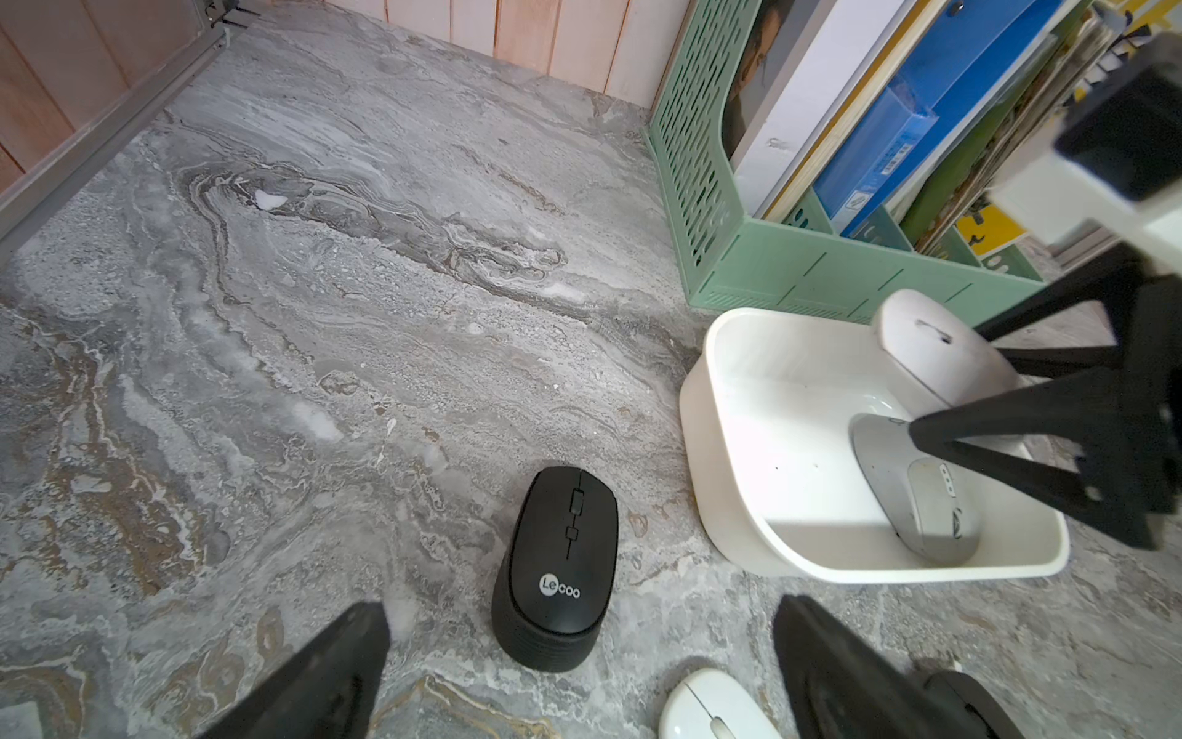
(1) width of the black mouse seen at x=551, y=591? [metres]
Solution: About 0.055 metres.
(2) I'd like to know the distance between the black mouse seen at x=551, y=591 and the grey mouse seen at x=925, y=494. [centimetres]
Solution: About 26.4 centimetres.
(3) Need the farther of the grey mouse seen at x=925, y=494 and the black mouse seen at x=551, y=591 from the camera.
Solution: The grey mouse.
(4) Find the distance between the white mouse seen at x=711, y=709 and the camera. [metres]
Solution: About 0.202 metres.
